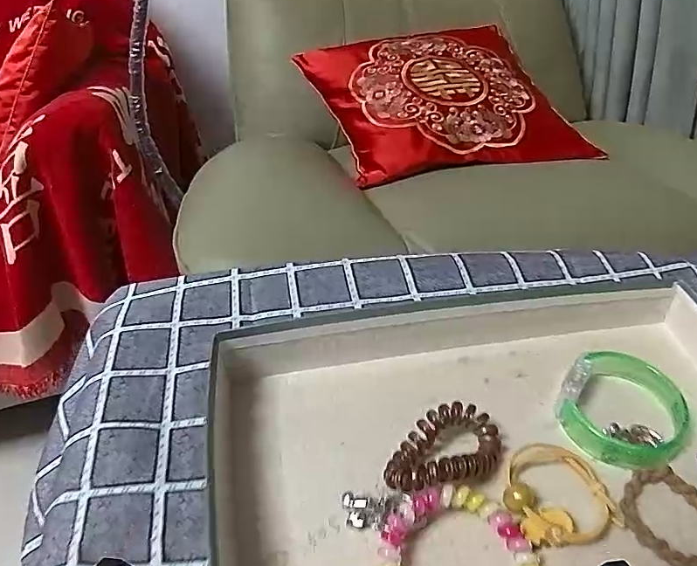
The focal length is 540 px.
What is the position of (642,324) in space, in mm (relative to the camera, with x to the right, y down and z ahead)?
(192, 19, 317)

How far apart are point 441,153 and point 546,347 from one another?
533 mm

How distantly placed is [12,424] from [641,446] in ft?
3.899

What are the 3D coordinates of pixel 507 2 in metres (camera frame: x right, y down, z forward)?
(0.342, -0.660, 1.076)

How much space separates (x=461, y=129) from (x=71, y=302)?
63.8 centimetres

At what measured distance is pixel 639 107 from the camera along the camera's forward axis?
1.079 meters

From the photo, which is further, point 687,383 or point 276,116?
point 276,116

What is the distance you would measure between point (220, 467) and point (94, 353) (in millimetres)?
155

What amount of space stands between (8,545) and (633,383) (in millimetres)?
1010

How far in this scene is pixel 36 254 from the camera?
2.191 feet

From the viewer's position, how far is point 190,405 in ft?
0.903

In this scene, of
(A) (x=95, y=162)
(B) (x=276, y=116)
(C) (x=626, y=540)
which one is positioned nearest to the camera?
(C) (x=626, y=540)

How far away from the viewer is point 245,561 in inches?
7.60

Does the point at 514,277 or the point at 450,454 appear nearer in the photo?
the point at 450,454

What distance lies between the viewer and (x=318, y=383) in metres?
0.282

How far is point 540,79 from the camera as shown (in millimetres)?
1100

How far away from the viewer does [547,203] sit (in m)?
0.685

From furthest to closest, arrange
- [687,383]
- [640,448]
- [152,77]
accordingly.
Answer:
[152,77] > [687,383] > [640,448]

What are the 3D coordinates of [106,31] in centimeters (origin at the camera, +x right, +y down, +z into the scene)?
(-56.4, -63.3, 110.6)

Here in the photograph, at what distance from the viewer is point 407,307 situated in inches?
11.33

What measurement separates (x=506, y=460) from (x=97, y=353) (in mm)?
250

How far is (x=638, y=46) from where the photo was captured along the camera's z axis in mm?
1026
